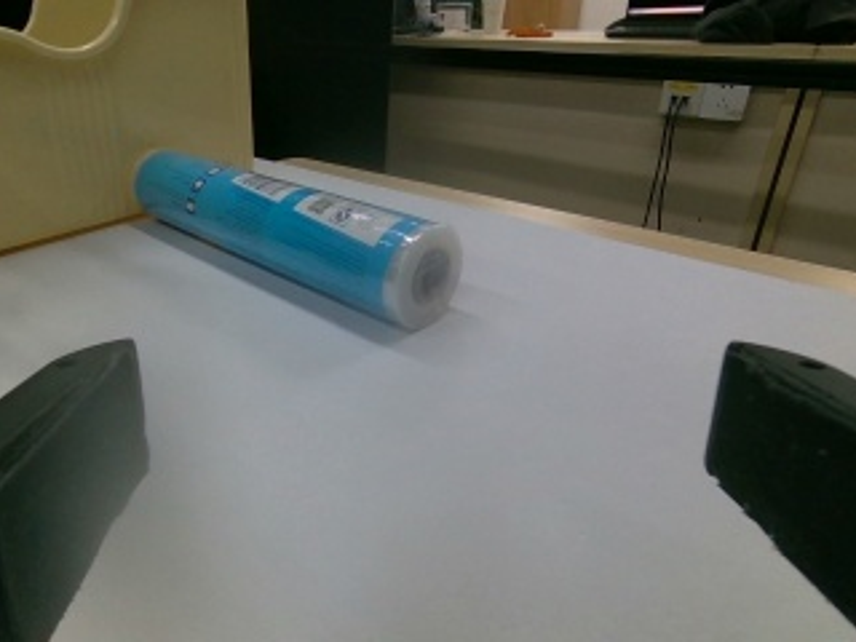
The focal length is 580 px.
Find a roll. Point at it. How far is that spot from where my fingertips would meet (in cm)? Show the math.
Where the fingertips would meet: pixel (417, 354), depth ≈ 11.2 cm
Roll: pixel (365, 252), depth ≈ 31.2 cm
Ahead = object depth - fingertip depth = 31.2 - 11.2 = 20.0 cm
Right of the fingertips ≈ -1.2 cm
Down from the fingertips ≈ -4.3 cm
Straight-line distance = √(ahead² + right² + down²) = √(20.0² + (-1.2)² + (-4.3)²) = 20.5 cm
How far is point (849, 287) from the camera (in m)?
0.413
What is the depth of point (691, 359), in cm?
29.4
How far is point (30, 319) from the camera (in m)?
0.352
